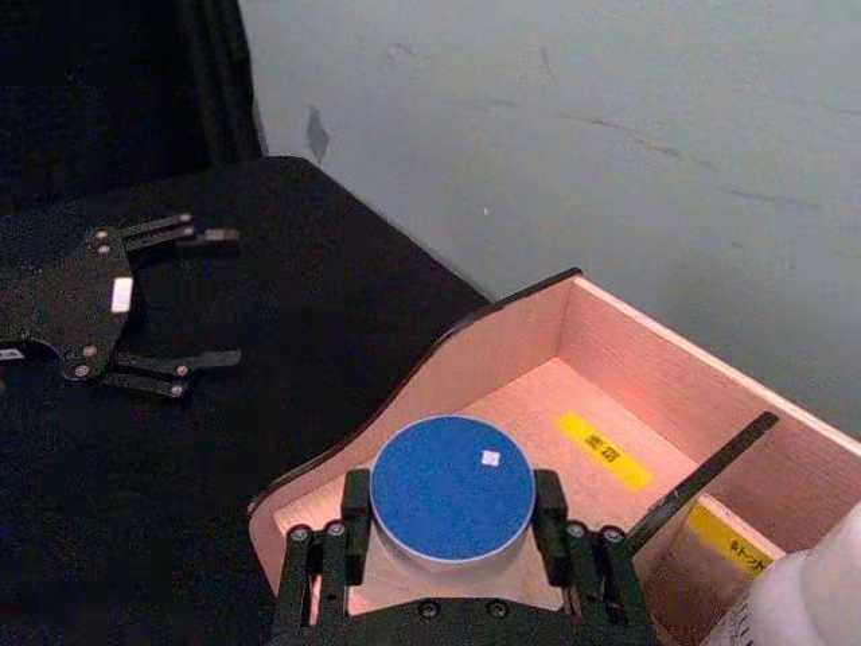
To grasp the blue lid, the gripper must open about 46 millimeters.
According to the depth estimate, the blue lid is 149 millimeters from the camera.
